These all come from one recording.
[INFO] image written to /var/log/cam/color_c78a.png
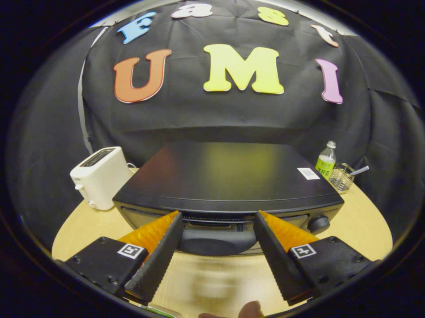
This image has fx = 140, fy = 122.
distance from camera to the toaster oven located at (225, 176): 20.4 cm
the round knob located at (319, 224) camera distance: 13.2 cm
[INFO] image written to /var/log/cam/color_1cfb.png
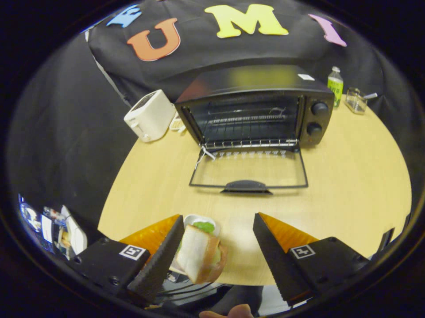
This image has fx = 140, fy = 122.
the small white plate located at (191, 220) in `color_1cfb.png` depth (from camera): 28.1 cm
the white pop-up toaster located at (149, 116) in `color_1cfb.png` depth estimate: 45.4 cm
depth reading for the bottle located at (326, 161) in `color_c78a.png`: 32.0 cm
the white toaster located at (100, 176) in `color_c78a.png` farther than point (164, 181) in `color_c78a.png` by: 11.5 cm
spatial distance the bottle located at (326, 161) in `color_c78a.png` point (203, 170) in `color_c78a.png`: 36.0 cm
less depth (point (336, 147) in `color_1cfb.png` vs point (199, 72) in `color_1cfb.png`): Point (336, 147) in `color_1cfb.png`
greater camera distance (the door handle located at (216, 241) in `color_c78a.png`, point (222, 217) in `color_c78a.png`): Point (222, 217) in `color_c78a.png`
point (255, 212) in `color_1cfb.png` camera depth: 26.6 cm
